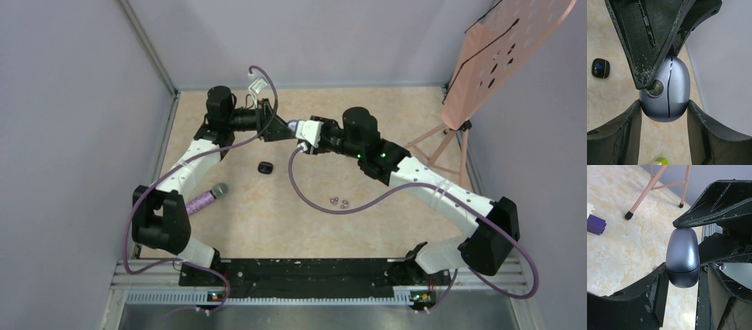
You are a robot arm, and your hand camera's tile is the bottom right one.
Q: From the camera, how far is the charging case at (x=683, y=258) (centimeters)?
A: 11.3 cm
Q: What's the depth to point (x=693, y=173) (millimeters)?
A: 721 mm
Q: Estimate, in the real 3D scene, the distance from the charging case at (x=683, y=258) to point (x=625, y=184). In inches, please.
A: 21.5 in
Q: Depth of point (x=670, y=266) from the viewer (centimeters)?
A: 11.6 cm
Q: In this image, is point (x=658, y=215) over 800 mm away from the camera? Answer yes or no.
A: No
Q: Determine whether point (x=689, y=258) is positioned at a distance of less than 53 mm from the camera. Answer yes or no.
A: No
